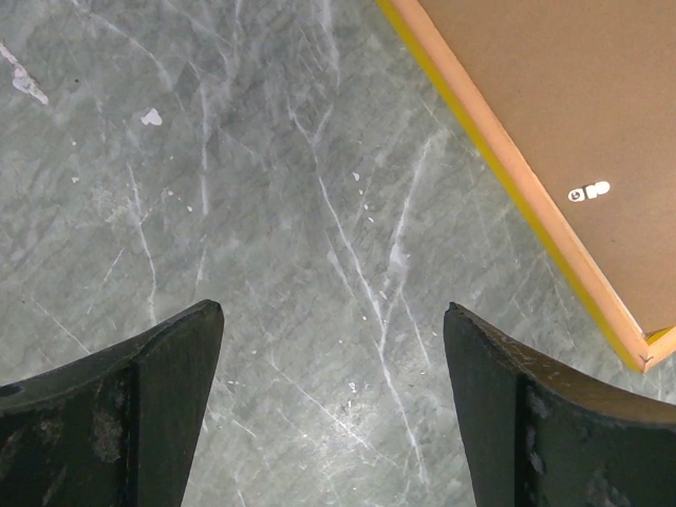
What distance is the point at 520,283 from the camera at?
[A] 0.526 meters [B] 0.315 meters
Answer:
[B] 0.315 meters
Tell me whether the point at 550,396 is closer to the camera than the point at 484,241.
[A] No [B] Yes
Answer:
[B] Yes
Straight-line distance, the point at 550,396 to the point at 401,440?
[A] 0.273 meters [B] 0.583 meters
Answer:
[A] 0.273 meters
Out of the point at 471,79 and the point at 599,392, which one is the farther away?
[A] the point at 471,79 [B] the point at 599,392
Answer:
[A] the point at 471,79
